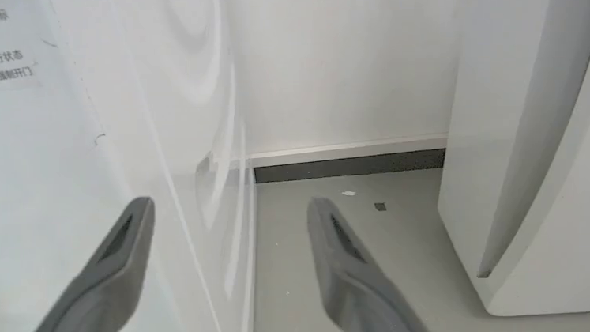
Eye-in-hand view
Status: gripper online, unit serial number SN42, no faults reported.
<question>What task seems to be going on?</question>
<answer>The open gripper faces a gap with small scraps on the floor, perhaps to pick them up, but the task isn't clear.</answer>
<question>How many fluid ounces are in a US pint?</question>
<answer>16 US fluid ounces</answer>
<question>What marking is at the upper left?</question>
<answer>There is dark printed Chinese text on a pale surface.</answer>
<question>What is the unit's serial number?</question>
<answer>The unit's serial number is SN42.</answer>
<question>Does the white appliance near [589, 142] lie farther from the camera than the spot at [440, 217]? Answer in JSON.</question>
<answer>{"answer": false}</answer>
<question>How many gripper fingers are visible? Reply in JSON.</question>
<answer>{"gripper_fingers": 2}</answer>
